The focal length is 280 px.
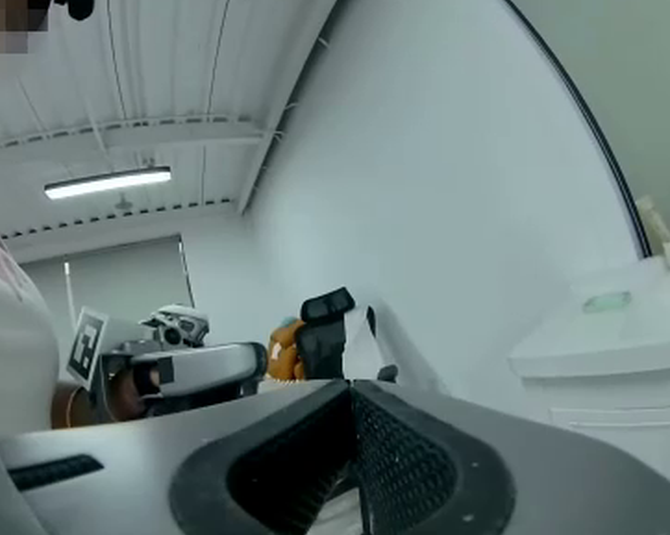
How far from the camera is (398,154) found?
134.6 centimetres

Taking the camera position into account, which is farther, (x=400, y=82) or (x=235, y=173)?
(x=235, y=173)

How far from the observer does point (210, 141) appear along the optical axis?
232.2 centimetres

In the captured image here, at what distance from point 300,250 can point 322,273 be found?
1.405ft

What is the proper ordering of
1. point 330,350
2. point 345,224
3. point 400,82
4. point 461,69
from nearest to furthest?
point 461,69 → point 400,82 → point 330,350 → point 345,224

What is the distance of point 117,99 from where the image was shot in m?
1.610

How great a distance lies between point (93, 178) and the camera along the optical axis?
1.922m

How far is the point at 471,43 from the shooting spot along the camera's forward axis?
0.842 metres

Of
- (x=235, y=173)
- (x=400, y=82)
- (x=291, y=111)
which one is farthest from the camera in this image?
(x=235, y=173)

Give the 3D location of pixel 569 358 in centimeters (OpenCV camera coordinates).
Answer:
(42.1, 17.4, 40.6)

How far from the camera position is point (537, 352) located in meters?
0.466

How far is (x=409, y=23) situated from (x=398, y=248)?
3.877 ft

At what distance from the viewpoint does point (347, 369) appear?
1499mm

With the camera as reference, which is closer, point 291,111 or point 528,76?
point 528,76

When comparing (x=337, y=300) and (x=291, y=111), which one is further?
(x=291, y=111)

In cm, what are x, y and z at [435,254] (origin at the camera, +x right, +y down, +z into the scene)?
(48.5, -5.9, 129.0)

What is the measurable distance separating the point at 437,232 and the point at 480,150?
0.423 m

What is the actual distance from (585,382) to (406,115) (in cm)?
129.5

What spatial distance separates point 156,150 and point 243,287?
2135 mm

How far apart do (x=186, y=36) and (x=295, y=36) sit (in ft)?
2.528

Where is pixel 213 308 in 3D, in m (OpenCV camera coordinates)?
(-1.665, 0.574, 3.692)

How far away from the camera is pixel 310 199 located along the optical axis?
2.273m

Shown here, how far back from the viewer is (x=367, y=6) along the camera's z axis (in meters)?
1.222
